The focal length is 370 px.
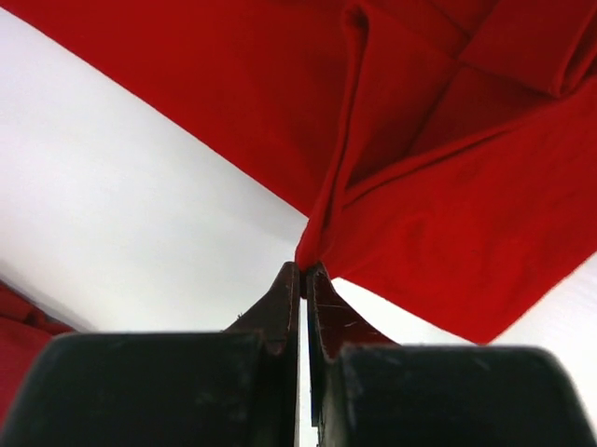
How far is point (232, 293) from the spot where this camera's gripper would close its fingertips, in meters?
0.115

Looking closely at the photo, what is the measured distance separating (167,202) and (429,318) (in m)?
0.179

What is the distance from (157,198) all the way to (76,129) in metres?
0.065

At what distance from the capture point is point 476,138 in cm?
17.3

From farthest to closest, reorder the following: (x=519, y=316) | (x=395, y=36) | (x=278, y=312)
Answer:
1. (x=519, y=316)
2. (x=395, y=36)
3. (x=278, y=312)

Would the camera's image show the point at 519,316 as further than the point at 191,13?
Yes

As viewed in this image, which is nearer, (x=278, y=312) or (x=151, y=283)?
(x=278, y=312)

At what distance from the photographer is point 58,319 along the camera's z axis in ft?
0.954

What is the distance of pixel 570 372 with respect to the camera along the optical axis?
0.225 m

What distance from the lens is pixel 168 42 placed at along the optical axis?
0.639 ft

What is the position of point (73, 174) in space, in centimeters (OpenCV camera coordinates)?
(-15.2, -3.3, 23.8)

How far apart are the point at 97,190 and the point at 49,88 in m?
0.066

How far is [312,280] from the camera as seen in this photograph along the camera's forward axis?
118 mm

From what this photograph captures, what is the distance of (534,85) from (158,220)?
0.719ft

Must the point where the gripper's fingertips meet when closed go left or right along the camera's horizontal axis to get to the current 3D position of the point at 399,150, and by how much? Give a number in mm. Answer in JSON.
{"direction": "right", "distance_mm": 49}

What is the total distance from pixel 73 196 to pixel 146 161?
0.065 meters

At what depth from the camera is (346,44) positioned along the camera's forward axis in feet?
0.577

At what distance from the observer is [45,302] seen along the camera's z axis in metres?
0.286

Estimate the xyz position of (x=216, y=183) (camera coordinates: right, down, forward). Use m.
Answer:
(-0.052, -0.024, 0.221)

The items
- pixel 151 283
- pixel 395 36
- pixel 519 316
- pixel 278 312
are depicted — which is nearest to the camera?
pixel 278 312

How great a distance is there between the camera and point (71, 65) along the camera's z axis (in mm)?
210

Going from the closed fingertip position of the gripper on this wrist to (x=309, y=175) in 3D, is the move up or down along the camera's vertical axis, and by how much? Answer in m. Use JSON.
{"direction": "up", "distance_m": 0.046}

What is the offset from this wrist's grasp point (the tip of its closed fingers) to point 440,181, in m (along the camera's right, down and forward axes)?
(0.069, -0.041, 0.036)

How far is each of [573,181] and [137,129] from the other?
24.0cm

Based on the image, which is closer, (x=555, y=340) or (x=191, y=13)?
(x=191, y=13)

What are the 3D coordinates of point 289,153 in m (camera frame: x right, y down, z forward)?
(-0.008, -0.039, 0.202)

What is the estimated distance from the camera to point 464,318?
216mm
